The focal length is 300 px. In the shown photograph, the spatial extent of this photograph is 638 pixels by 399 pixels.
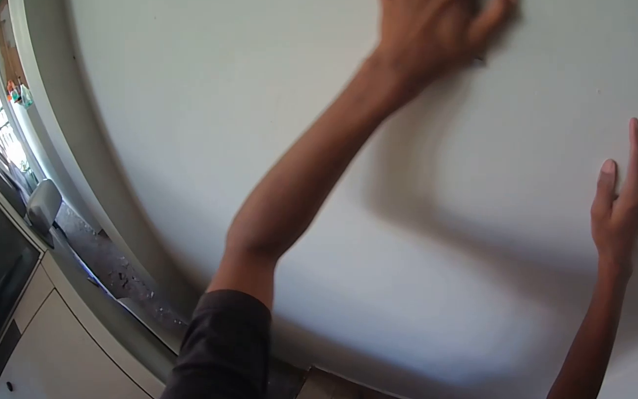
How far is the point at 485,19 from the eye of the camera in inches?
7.13

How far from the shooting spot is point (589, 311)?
234 millimetres

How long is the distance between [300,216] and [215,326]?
13.4cm

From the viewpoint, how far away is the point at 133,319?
98.7 cm

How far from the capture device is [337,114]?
0.258 m

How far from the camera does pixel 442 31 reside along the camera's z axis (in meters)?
0.198

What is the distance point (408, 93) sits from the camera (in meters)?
0.234

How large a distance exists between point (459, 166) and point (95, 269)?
312.5 cm

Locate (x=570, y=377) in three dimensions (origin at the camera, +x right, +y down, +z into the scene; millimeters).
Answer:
(304, 228, 226)

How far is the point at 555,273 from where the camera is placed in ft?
1.027

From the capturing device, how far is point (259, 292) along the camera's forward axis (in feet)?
0.889

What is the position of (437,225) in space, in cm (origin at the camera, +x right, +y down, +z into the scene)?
(15.3, 3.5, 37.1)

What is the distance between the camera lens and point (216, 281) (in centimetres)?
27.8

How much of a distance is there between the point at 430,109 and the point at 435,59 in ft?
0.246

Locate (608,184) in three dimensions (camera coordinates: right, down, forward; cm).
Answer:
(29.2, -1.3, 20.1)
